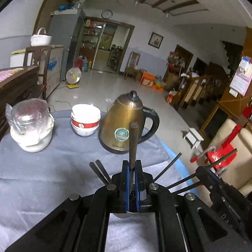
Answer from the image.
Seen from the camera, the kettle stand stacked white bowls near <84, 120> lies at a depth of 40.8 cm.
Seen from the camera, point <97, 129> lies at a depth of 53.2 cm.
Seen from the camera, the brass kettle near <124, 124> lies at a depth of 39.2 cm.
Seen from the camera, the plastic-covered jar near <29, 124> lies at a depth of 26.7 cm.
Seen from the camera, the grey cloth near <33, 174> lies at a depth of 27.0 cm.
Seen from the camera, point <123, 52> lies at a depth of 375.5 cm.
